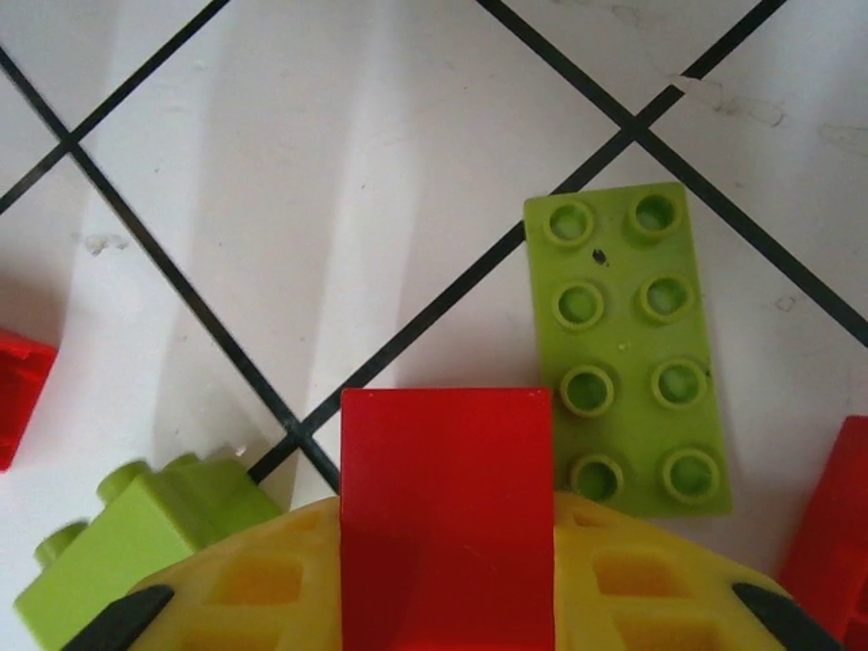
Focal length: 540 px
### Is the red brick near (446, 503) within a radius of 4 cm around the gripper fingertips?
yes

